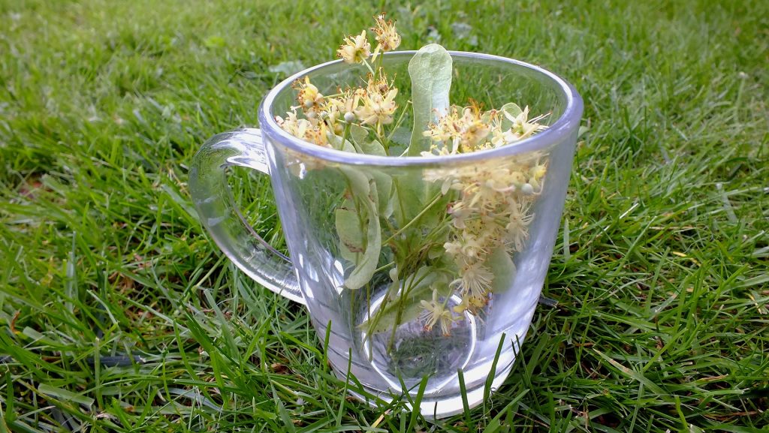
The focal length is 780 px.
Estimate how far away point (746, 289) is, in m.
0.295
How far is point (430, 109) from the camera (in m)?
0.239
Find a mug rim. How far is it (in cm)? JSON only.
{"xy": [404, 160], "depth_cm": 19.0}
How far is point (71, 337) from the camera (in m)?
0.296
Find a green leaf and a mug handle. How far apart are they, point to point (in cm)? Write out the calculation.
Green leaf: pixel (369, 221), depth ≈ 21.6 cm
Mug handle: pixel (229, 213), depth ≈ 27.5 cm
Offset in the image plane ≈ 5.0 cm
Depth offset = 27.5 - 21.6 = 5.9 cm
Distance = √(offset in the image plane² + depth offset²) = √(5.0² + 5.9²) = 7.7 cm
